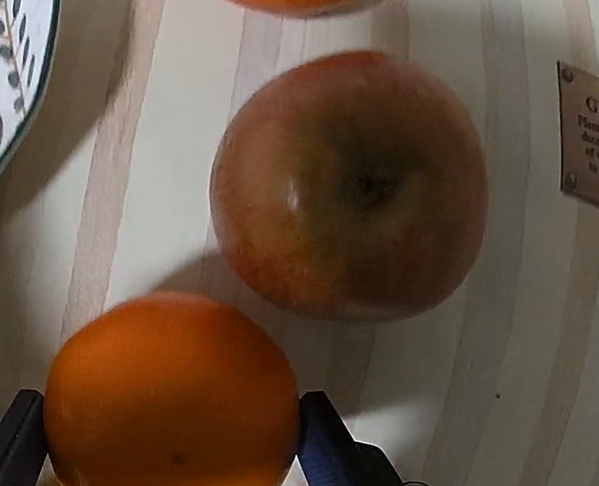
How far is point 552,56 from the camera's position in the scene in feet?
0.48

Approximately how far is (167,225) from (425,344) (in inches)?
3.32

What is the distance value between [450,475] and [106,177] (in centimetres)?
14.3

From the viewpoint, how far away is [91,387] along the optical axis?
0.09 meters

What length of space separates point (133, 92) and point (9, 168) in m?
0.05

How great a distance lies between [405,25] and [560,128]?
63mm

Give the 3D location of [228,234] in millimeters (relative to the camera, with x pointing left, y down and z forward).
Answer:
(14, -2, 92)

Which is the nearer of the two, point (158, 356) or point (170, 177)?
point (158, 356)

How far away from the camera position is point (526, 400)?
138 mm

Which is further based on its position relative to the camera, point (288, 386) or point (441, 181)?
point (288, 386)

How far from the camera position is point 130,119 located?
0.453 feet

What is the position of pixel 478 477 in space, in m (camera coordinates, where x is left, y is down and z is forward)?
(-0.063, 0.073, 0.135)

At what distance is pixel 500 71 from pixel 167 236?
0.12m

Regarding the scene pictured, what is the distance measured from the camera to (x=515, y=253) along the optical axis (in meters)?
0.14

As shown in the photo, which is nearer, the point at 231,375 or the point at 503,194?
the point at 231,375

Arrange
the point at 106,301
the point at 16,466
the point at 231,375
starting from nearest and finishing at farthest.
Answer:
the point at 16,466
the point at 231,375
the point at 106,301

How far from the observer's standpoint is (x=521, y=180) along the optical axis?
0.467 feet

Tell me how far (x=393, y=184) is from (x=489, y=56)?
98 mm

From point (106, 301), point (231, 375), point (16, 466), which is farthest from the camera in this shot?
point (106, 301)

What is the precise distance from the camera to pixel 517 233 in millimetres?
141

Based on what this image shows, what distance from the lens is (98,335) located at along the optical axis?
0.09m

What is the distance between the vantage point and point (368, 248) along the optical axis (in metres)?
0.08

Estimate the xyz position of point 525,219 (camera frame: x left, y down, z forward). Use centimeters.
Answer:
(-7.4, -0.9, 14.2)
